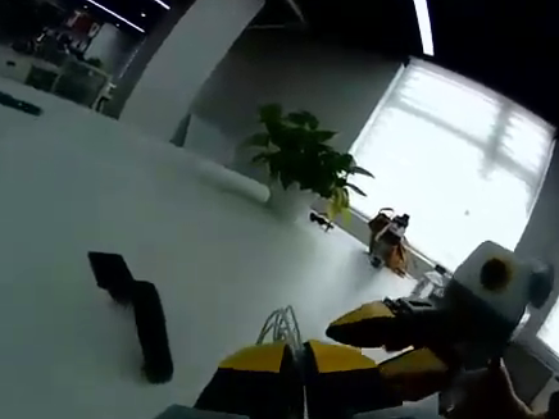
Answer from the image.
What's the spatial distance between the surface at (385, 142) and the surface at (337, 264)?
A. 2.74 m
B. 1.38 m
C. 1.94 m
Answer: C.
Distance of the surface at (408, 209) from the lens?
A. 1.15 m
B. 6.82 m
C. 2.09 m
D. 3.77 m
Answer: C.
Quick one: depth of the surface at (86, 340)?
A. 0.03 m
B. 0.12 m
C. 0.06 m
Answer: B.
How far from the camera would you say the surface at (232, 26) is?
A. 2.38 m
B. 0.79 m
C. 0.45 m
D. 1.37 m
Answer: A.
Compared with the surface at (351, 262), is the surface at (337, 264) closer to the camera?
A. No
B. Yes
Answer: B.
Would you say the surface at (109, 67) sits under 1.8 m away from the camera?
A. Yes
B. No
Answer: B.
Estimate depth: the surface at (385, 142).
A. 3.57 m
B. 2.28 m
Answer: B.
